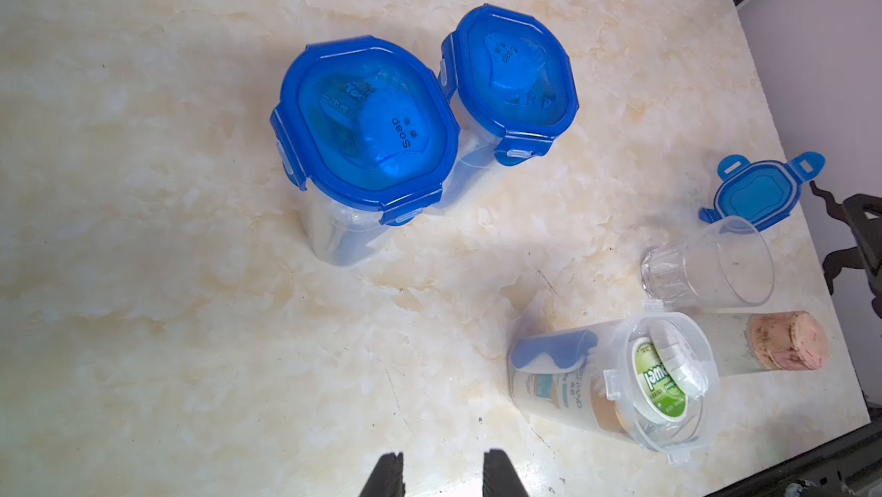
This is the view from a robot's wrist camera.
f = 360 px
The span of the blue lid @ <366, 128> from edge to edge is 8.4 centimeters.
A string stretched from the blue lid @ <366, 128> to the green label @ <664, 394> would measure 20.9 centimeters.
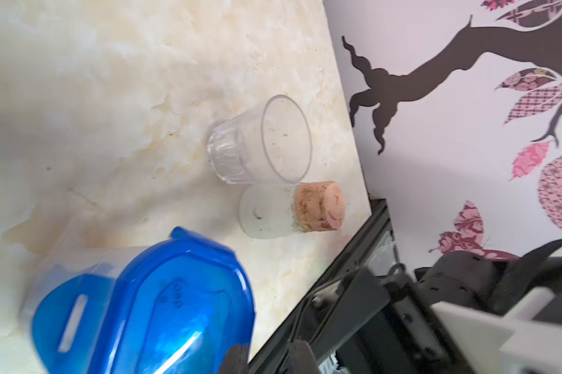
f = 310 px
The span of the tan cap from edge to edge is 5.5 centimeters.
A string stretched from the tan cap @ <318, 196> to the corked bottle @ <281, 210> would measure 4.6 centimeters.
